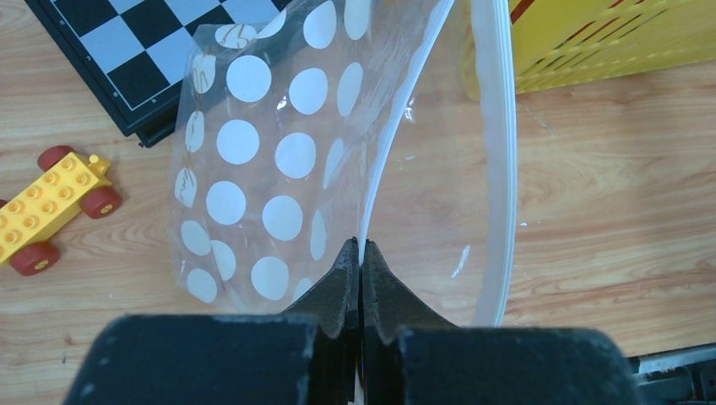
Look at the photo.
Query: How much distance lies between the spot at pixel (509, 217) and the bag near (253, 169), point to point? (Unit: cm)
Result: 20.7
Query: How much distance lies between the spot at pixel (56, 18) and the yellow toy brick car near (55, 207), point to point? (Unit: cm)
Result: 14.8
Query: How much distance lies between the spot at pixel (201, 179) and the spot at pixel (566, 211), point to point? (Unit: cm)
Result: 33.1
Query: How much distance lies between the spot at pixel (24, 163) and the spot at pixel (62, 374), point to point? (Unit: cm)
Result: 17.8
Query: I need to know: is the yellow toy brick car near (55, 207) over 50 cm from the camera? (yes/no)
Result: No.
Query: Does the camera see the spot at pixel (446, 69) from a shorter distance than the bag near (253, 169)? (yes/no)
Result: No.
